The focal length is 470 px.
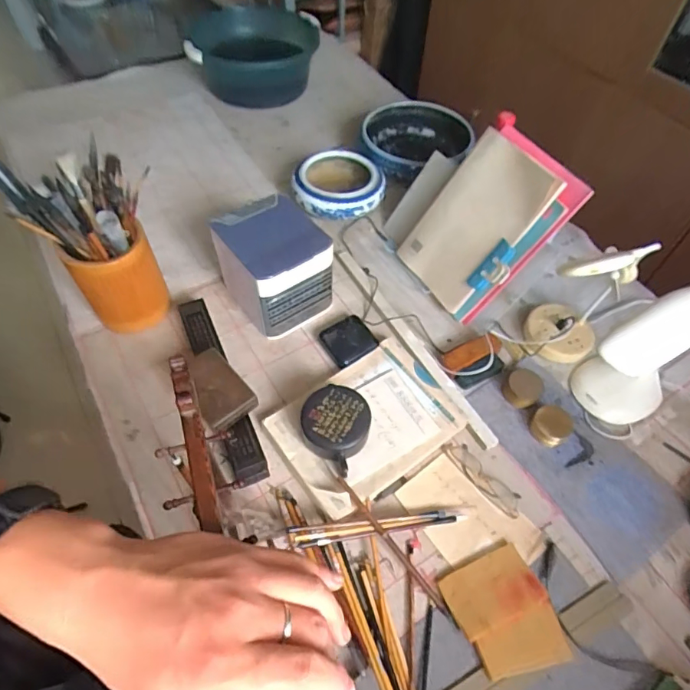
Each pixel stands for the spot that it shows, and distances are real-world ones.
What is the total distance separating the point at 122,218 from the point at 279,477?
456 millimetres

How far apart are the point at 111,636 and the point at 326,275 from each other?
0.634 m

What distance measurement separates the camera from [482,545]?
25.58 inches

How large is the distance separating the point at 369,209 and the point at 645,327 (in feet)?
2.109

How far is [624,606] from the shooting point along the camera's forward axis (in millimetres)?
615

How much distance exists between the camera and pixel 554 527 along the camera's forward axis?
674 millimetres

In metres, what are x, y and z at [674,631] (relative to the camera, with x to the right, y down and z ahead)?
(0.420, 0.366, 0.600)

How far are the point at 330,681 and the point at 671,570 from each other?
61.4 centimetres

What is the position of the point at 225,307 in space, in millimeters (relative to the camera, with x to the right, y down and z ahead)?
(-230, -72, 906)

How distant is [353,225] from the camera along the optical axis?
40.25 inches

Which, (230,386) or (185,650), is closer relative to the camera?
(185,650)

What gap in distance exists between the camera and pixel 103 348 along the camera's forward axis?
0.831 meters

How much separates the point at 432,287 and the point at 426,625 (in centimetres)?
58.1

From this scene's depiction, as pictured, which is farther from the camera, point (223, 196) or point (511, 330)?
point (223, 196)

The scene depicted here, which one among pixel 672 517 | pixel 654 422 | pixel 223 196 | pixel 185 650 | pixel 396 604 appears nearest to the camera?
pixel 185 650

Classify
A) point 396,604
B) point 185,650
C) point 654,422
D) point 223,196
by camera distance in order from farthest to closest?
point 223,196 → point 654,422 → point 396,604 → point 185,650

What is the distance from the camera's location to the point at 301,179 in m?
1.015

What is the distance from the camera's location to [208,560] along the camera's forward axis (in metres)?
0.281

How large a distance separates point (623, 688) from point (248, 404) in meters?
0.587

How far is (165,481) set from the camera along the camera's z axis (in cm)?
71.4

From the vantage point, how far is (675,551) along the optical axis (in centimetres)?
65.8

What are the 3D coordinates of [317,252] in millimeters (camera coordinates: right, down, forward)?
(-45, -148, 754)

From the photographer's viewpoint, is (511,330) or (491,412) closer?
(491,412)
